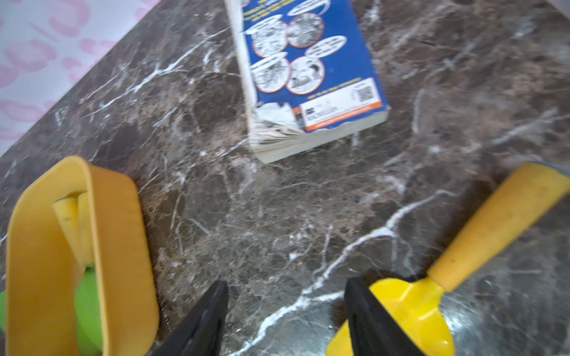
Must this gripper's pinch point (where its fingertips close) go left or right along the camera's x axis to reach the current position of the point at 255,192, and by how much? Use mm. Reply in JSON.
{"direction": "left", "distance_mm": 32}

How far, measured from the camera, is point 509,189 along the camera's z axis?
0.461 ft

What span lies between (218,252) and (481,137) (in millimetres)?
274

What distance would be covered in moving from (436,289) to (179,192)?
11.19 inches

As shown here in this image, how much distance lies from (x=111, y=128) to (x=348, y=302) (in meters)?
0.416

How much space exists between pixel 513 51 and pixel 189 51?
368mm

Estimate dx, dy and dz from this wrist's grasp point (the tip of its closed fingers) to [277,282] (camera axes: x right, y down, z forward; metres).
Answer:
(-0.005, 0.048, 0.108)

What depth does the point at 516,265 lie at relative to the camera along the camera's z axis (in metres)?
0.151

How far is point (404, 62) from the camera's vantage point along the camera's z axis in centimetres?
19.7

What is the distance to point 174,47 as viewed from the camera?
312mm

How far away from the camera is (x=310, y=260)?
0.196m

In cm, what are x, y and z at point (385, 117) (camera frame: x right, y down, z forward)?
(9.5, -5.3, 18.5)

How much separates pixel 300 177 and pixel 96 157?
351 millimetres

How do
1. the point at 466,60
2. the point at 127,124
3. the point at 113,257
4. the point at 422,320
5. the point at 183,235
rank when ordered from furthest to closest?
the point at 127,124 → the point at 183,235 → the point at 113,257 → the point at 466,60 → the point at 422,320

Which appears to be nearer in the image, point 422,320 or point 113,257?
point 422,320

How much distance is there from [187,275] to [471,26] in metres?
0.378

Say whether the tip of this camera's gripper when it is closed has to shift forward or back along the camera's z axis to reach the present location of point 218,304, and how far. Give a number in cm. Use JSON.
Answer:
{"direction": "back", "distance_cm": 1.7}

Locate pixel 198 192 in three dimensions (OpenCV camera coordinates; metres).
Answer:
(-0.106, 0.017, 0.252)

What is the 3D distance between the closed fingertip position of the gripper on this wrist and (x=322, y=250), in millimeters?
107

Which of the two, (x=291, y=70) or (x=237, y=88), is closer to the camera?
(x=291, y=70)

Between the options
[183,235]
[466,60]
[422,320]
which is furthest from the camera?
[183,235]

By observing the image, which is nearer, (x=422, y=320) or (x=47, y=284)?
(x=422, y=320)

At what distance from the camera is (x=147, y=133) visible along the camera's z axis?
0.300m

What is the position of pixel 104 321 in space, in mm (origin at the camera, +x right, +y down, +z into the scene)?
(-160, 119, 179)

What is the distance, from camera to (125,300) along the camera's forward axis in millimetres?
202

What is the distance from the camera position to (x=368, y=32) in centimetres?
21.3

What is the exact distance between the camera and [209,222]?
24.0 cm
